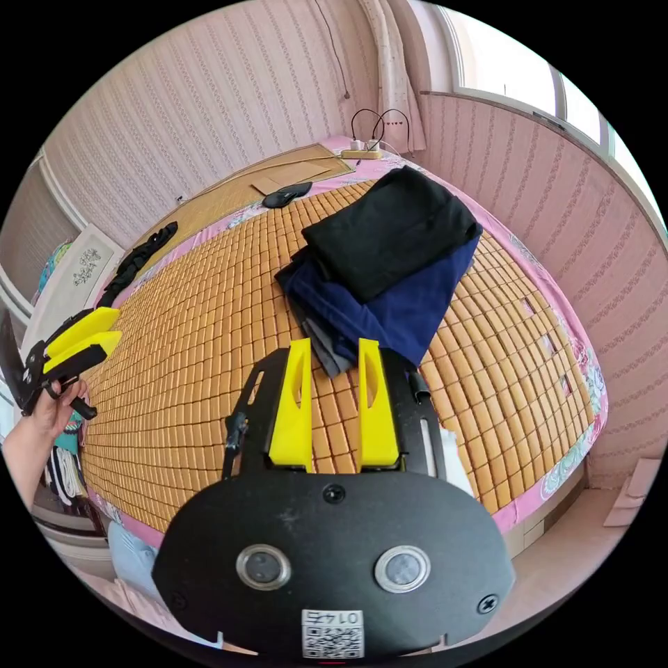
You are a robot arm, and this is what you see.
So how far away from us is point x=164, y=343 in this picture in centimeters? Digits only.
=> 33
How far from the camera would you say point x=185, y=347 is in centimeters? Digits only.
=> 31
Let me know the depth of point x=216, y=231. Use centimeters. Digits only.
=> 50
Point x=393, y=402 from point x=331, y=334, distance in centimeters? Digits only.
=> 16
